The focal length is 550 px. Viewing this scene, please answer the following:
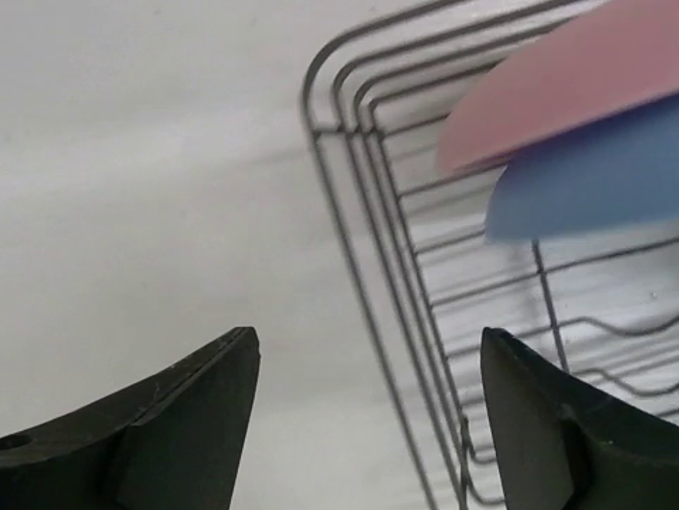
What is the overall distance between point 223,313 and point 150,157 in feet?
0.305

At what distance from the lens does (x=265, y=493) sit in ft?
1.134

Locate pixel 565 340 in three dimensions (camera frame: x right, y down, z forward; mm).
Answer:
(132, 50, 310)

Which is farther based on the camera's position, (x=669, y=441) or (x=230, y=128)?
(x=230, y=128)

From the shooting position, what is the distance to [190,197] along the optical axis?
305 millimetres

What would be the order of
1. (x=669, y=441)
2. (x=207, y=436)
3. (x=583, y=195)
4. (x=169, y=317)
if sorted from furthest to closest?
(x=169, y=317)
(x=583, y=195)
(x=207, y=436)
(x=669, y=441)

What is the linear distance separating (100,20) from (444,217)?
0.200 m

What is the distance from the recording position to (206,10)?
28.3 centimetres

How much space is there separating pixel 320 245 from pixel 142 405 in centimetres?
21.6

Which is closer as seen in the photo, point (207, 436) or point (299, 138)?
point (207, 436)

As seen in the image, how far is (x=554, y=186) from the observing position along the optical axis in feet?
0.492

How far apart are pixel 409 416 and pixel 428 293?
7.8 cm

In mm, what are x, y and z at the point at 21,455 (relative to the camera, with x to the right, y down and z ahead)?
(-39, 25, 70)

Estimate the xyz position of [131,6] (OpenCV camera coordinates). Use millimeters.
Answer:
(-102, -123, 285)

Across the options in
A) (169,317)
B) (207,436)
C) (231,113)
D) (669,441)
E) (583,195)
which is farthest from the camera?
(169,317)

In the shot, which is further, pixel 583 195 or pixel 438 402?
pixel 438 402

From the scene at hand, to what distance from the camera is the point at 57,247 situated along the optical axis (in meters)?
0.317

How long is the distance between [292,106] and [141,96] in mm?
78

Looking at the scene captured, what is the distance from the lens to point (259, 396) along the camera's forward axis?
1.084 ft

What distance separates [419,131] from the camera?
289 millimetres

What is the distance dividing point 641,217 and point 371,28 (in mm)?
191

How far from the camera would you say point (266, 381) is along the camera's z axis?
328 millimetres

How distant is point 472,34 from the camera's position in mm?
277
